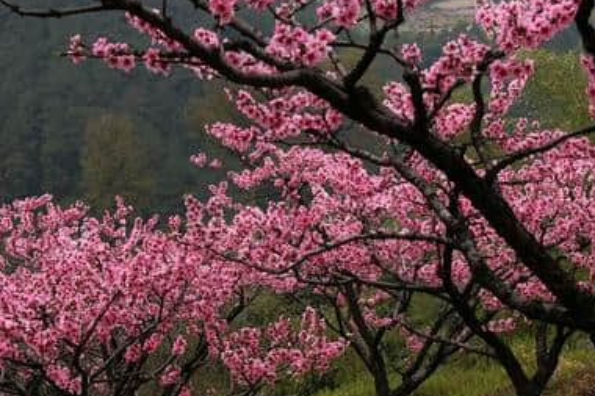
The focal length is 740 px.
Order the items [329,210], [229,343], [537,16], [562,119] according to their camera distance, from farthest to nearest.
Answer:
1. [562,119]
2. [329,210]
3. [229,343]
4. [537,16]

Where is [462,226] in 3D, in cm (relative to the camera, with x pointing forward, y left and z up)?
(550, -122, -21)

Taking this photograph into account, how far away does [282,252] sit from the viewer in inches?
425

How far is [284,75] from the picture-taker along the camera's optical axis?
4.34m

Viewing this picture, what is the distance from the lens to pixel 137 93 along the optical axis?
244ft

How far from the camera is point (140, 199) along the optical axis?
52.0 metres

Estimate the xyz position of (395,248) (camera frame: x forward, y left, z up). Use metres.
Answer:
(12.57, -1.65, -0.84)

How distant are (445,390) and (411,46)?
8.50 m

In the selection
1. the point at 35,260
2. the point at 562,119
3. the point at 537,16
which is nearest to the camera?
the point at 537,16

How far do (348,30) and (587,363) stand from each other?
9734 mm

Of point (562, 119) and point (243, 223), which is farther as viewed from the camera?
point (562, 119)

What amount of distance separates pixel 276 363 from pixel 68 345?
10.2 feet

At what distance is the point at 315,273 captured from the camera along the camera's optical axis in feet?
37.3

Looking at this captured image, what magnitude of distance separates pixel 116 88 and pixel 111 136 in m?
22.6

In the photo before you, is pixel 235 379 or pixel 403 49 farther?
pixel 235 379

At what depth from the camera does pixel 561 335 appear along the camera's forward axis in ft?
29.3

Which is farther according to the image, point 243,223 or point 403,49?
point 243,223

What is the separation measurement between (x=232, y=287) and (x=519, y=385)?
415 cm

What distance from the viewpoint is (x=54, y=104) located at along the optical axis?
72.1 metres

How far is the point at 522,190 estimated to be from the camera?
503 inches

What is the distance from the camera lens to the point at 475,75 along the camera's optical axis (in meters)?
4.90

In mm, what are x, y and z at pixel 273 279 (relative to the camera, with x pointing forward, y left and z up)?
(11440, 371, -1243)

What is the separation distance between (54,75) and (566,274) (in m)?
75.3
